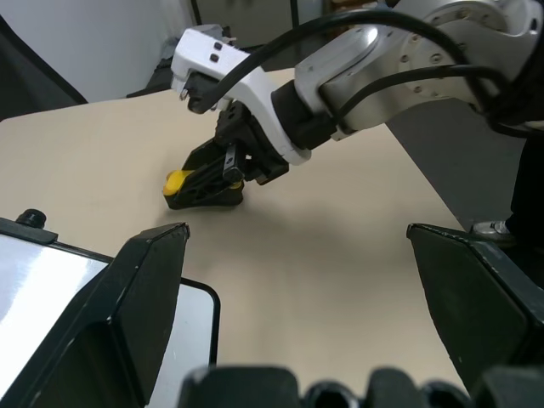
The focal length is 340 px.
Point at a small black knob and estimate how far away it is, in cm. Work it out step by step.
Position in the image: (32, 218)
Endpoints: (21, 214), (45, 221)
Span in pixels = √((45 − 21)² + (221 − 214)²) = 25 px
True span ≈ 1.4 cm
Distance = focal length × true span / span in pixels = 340 × 1.4 / 25 = 19.0 cm
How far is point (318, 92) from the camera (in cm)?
22.2
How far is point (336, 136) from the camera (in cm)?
24.9
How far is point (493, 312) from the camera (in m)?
0.066
